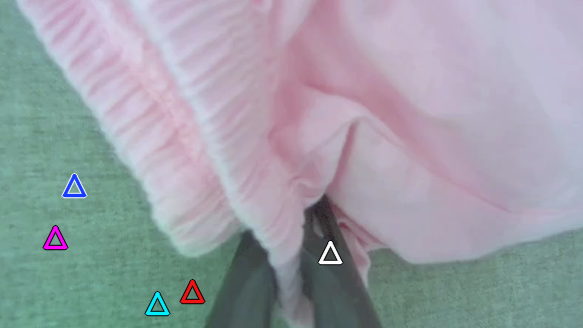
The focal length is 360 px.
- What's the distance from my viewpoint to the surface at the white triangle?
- 3.1 inches.
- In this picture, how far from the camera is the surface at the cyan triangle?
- 3.8 inches.
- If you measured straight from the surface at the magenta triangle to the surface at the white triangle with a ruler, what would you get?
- 2.7 inches.
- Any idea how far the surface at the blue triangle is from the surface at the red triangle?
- 1.6 inches.
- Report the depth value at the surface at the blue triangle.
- 3.6 inches.
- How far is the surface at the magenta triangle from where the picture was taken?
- 3.6 inches.
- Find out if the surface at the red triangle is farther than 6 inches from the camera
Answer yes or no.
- No.
